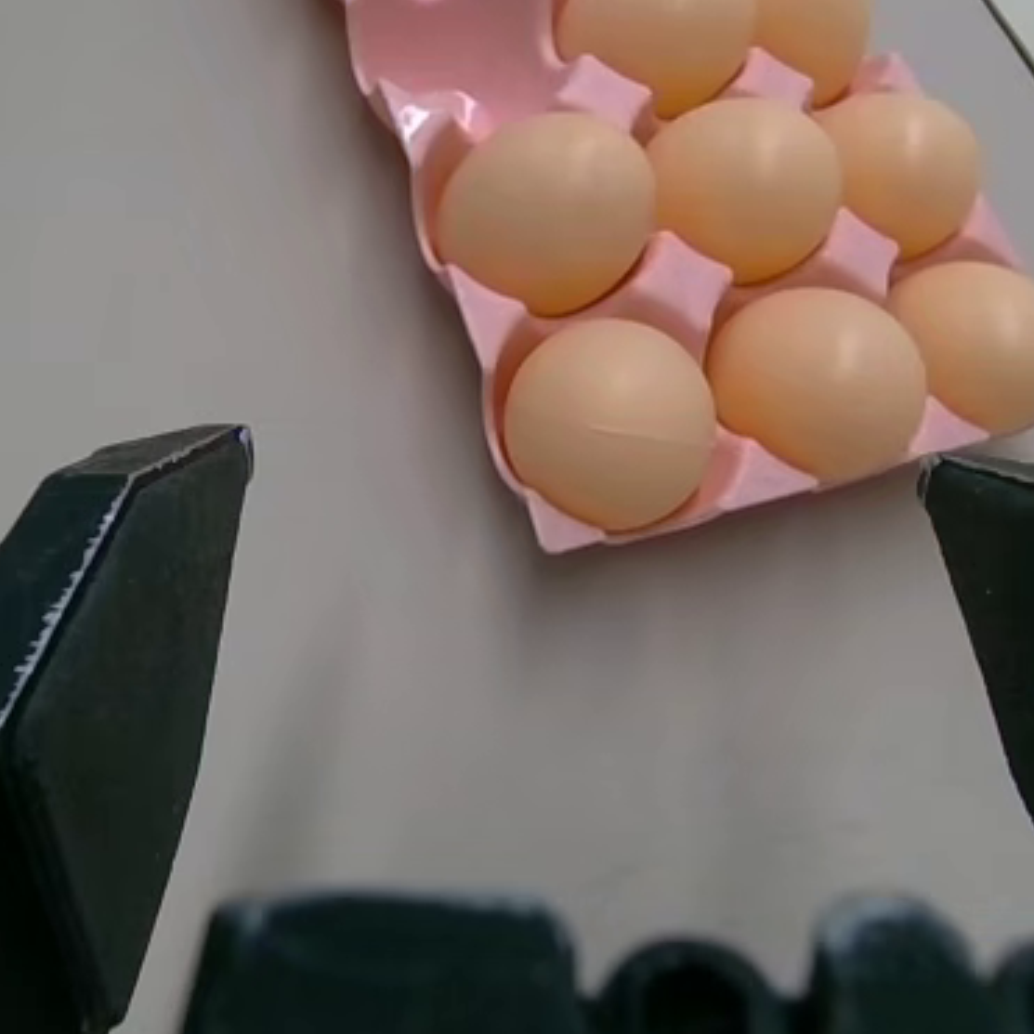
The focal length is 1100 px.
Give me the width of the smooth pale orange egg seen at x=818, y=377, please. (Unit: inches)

1.6 inches.

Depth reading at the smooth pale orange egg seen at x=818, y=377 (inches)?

8.1 inches.

